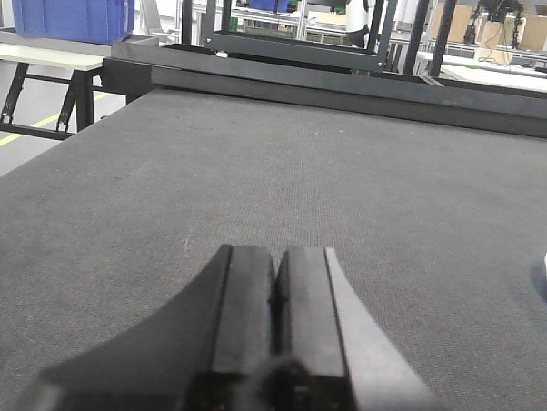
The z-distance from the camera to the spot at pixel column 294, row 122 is 86 centimeters.
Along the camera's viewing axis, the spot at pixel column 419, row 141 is 84 centimeters out.
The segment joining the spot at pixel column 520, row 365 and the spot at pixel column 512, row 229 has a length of 25 centimeters.
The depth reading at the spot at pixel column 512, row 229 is 53 centimeters.
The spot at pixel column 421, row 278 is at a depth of 40 centimeters.
